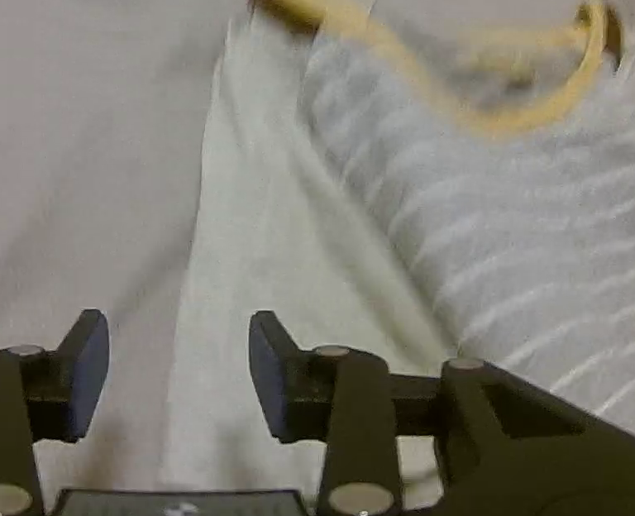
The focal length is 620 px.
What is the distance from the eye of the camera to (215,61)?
27.2 cm

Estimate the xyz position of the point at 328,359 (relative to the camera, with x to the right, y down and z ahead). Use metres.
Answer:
(0.002, 0.018, 0.107)

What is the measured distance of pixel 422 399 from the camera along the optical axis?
0.332 ft

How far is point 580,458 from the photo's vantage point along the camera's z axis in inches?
2.86

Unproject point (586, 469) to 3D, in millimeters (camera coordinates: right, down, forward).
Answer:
(35, 27, 70)

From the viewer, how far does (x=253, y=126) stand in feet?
0.86

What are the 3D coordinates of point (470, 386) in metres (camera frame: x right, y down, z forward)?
(0.025, 0.021, 0.096)

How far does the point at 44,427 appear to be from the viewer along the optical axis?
9.2cm

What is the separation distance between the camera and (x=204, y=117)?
260 mm

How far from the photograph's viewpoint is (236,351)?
0.23 metres

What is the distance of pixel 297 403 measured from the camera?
103mm

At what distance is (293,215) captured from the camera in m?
0.25
